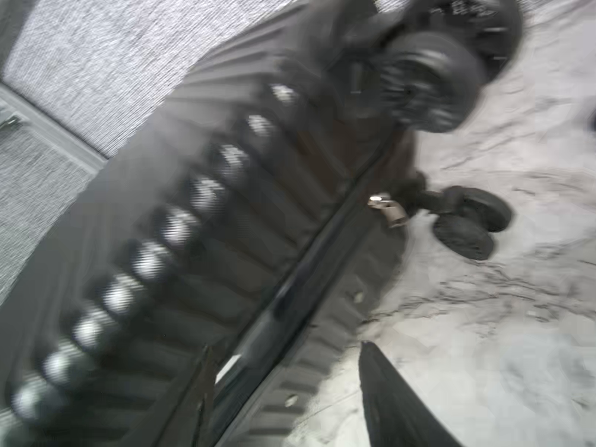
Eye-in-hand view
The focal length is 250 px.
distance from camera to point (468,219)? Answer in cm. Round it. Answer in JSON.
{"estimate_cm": 21}
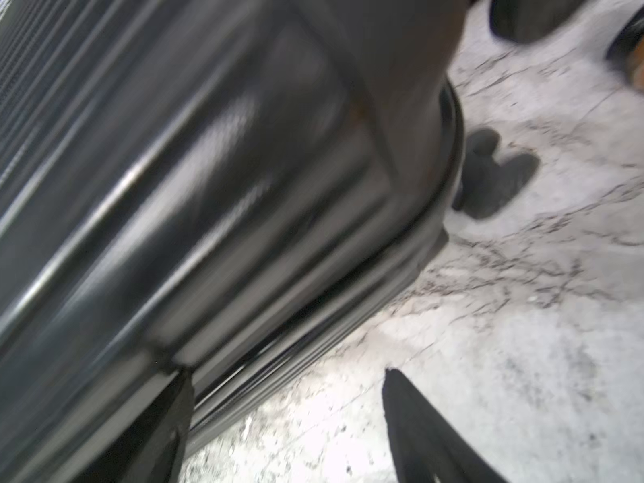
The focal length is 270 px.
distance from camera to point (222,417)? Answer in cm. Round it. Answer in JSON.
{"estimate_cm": 13}
